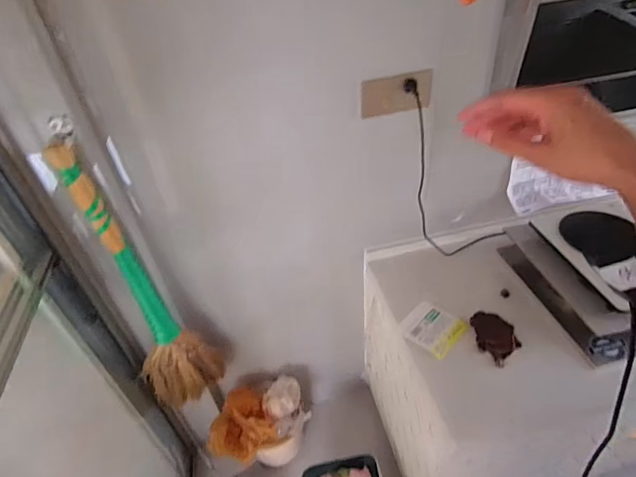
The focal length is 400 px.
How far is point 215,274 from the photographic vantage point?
1.715m

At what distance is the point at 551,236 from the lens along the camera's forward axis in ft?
3.598

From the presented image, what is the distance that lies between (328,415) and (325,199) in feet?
2.995

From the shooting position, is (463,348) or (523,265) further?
(523,265)

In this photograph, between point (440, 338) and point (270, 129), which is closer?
point (440, 338)

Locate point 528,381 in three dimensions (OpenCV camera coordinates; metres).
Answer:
(0.411, 0.279, 0.786)

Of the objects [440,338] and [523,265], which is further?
[523,265]

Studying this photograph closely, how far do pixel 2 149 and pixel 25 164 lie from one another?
2.52 inches

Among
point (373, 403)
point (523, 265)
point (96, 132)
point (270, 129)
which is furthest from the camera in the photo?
point (373, 403)

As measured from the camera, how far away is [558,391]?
73.8 cm

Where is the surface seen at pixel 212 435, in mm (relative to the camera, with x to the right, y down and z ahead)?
(-365, 678, 1387)

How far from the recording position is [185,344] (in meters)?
1.240

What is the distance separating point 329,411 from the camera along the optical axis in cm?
171.1

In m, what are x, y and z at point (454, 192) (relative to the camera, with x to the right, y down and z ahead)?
(0.427, -0.143, 1.264)

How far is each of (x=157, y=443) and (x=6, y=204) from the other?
0.952 m

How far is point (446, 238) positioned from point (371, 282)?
0.928 ft

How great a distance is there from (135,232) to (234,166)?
0.655 m

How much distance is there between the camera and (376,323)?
1.331 m

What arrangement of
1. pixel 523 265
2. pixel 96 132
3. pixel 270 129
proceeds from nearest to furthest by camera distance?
pixel 96 132, pixel 523 265, pixel 270 129

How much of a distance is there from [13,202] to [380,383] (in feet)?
3.995

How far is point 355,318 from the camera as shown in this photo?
5.483 feet

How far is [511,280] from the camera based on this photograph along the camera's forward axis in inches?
46.03

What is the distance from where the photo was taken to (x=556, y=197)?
49.63 inches
